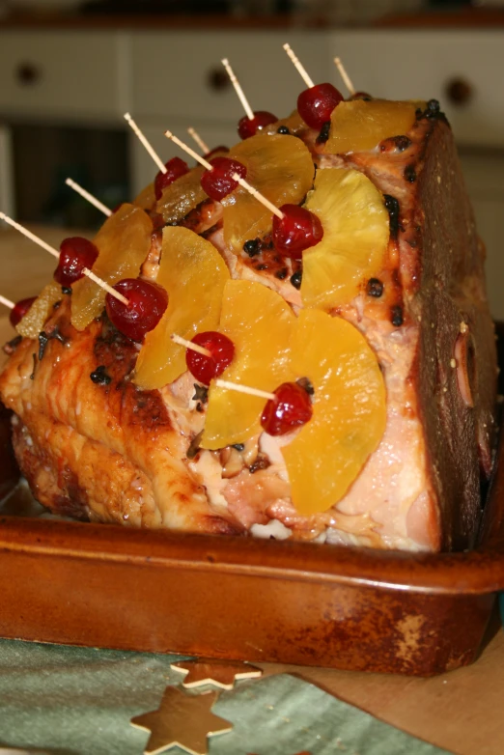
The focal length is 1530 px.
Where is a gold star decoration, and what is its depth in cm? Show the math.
Pixel: (214, 672)
Edges: (170, 667), (262, 673)
Apparent size = √((262 − 170)² + (673 − 667)²) = 92 px
Real size ≈ 3.5 cm
Depth = focal length × real size / apparent size = 1530 × 3.5 / 92 = 58.2 cm
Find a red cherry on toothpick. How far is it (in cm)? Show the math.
Pixel: (137, 307)
Edges: (118, 329), (156, 284)
Apparent size = √((156 − 118)² + (329 − 284)²) = 59 px
Real size ≈ 2.4 cm
Depth = focal length × real size / apparent size = 1530 × 2.4 / 59 = 62.2 cm
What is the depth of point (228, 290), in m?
0.609
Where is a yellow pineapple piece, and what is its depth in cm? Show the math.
Pixel: (334, 410)
Edges: (326, 509), (340, 318)
Apparent size = √((340 − 326)² + (509 − 318)²) = 192 px
Real size ≈ 7.4 cm
Depth = focal length × real size / apparent size = 1530 × 7.4 / 192 = 59.0 cm
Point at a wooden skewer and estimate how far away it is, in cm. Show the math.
Pixel: (238, 89)
Edges: (223, 58), (252, 120)
Apparent size = √((252 − 223)² + (120 − 58)²) = 68 px
Real size ≈ 3.0 cm
Depth = focal length × real size / apparent size = 1530 × 3.0 / 68 = 67.5 cm
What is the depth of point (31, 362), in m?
0.677
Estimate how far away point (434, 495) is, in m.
0.586
